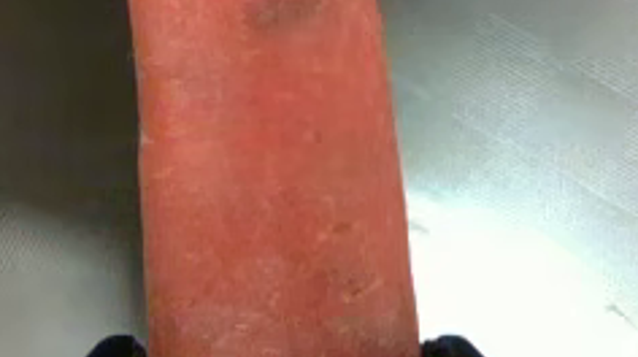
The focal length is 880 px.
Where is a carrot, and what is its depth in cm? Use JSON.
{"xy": [282, 306], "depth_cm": 7.7}
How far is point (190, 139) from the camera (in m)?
0.080
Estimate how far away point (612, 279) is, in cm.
12.1
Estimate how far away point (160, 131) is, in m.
0.082
